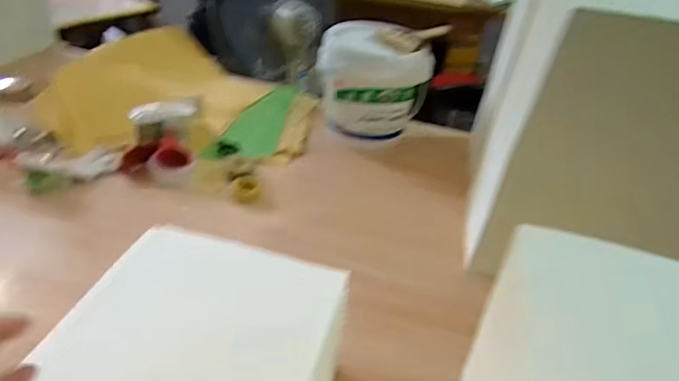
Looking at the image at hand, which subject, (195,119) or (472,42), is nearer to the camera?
(195,119)

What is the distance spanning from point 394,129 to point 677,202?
1.984ft

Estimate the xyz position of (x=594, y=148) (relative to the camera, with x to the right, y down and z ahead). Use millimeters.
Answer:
(491, -81, 926)

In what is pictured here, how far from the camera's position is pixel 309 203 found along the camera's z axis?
1.130 metres

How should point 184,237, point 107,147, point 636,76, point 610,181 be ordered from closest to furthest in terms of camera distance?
point 184,237 < point 636,76 < point 610,181 < point 107,147

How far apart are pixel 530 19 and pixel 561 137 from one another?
243mm

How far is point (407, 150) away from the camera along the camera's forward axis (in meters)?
1.231

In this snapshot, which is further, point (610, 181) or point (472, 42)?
point (472, 42)

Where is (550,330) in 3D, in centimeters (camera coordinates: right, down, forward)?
(23.0, 15.3, 52.5)

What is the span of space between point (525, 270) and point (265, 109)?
92.3 cm

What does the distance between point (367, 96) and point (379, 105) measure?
37mm

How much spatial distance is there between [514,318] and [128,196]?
776 millimetres

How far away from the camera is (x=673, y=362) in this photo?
0.488m

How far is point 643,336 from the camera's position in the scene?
50.6 cm

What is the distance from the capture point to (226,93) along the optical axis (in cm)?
125.1

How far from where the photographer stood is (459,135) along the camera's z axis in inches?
48.80

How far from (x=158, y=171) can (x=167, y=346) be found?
22.97 inches

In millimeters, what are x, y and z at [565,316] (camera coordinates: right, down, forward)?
(245, 137, 520)

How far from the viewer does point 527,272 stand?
0.511m

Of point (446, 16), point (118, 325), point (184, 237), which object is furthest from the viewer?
point (446, 16)

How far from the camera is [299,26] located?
54.61 inches

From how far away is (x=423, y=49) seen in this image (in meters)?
1.125
